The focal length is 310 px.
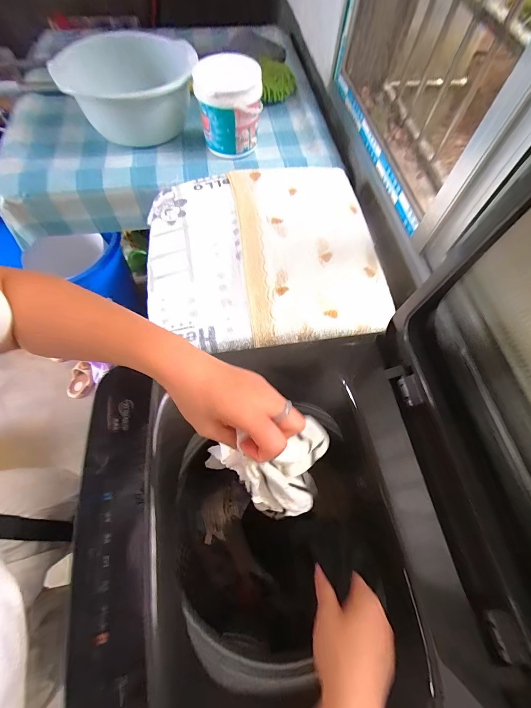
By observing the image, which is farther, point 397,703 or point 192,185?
point 192,185

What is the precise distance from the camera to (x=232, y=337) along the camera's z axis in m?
0.59

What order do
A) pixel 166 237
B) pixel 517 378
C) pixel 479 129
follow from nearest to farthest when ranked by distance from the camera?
pixel 479 129 < pixel 517 378 < pixel 166 237

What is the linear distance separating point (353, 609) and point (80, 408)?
4.902 feet

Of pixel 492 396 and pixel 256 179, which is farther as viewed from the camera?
pixel 256 179

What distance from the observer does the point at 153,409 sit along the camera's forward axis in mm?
483

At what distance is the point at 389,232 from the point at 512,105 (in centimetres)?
34.9

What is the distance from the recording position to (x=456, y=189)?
0.57 metres

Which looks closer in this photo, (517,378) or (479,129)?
(479,129)

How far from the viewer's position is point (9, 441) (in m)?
1.34

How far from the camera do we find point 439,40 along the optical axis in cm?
82.6

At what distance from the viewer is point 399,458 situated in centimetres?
134.5

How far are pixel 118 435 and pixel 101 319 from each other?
1.374 ft

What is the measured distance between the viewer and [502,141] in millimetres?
481

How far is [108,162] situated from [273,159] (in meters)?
0.47

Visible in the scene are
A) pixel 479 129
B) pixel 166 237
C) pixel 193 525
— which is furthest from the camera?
pixel 193 525

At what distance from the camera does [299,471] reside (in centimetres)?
30.5

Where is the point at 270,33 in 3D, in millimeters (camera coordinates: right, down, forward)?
(19, -1261, 1218)

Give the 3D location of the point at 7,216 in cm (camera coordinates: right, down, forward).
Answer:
(-69.6, -37.1, 84.0)

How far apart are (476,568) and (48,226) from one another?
1229 millimetres

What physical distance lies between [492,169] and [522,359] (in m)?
0.34

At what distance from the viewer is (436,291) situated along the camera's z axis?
420mm

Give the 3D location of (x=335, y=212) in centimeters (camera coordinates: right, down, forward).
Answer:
(16.2, -32.3, 70.6)
